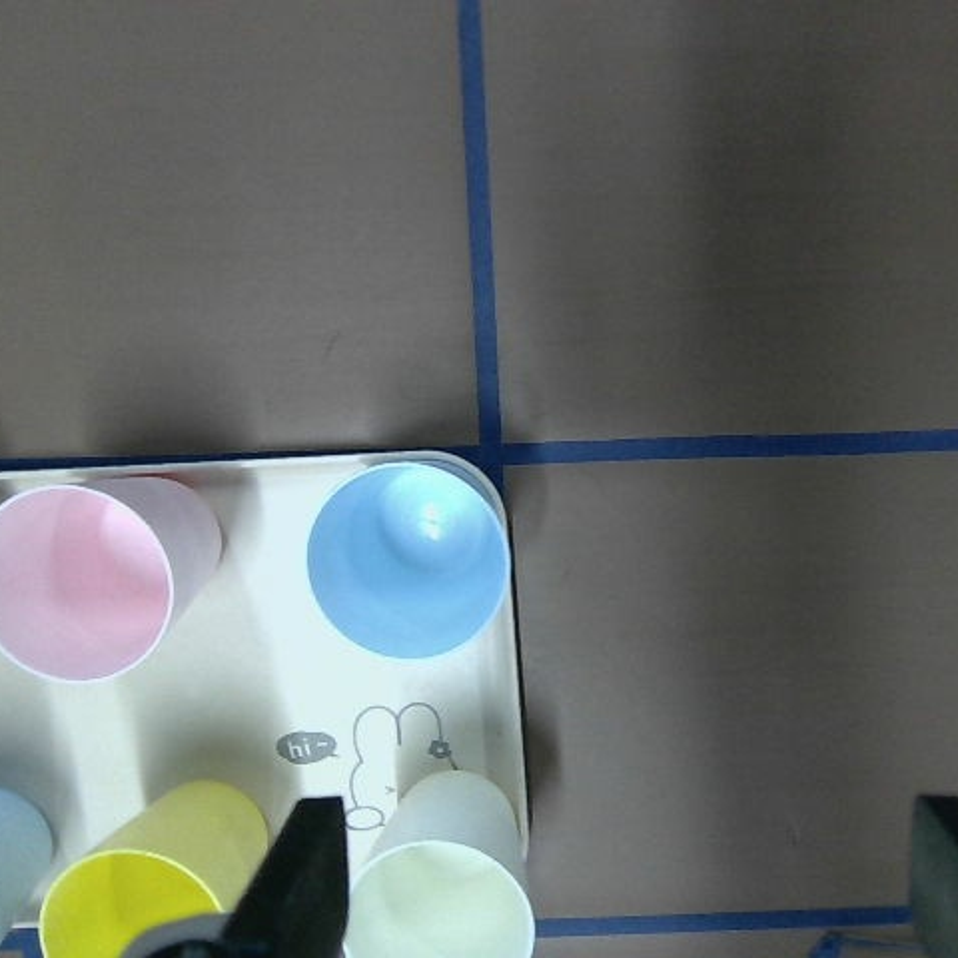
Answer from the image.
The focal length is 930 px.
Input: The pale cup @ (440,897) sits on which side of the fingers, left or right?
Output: Left, that's it.
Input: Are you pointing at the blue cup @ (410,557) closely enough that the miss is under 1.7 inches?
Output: no
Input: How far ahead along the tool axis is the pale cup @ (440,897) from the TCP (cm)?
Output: 25.7 centimeters along the approach axis.
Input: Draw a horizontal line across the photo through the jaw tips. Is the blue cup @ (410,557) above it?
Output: Yes.
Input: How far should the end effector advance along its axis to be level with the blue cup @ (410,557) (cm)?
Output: That'd be 26.9 centimeters.
